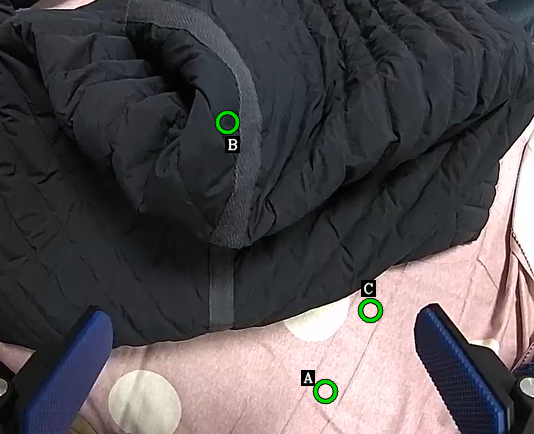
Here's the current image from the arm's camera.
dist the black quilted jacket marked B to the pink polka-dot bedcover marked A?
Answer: ~27.8 cm
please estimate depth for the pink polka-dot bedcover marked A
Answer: ~31.8 cm
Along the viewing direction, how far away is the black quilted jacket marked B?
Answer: ~13.1 cm
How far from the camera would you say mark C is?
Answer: ~34.3 cm
